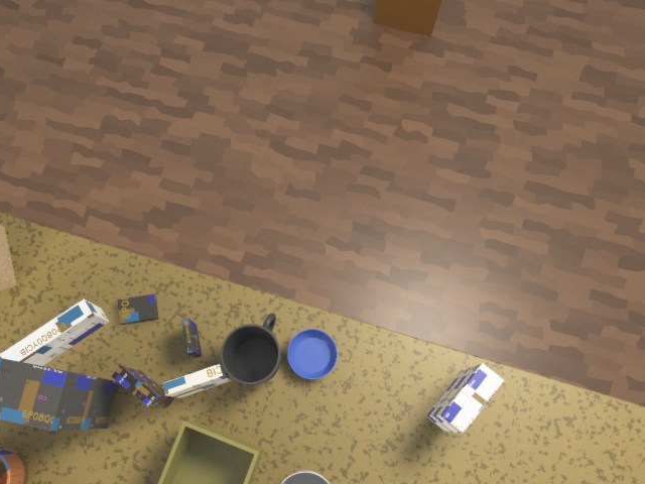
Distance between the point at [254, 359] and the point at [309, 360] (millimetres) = 93
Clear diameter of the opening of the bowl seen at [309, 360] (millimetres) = 79
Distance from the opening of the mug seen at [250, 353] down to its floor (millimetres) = 111
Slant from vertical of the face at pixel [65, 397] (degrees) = 1
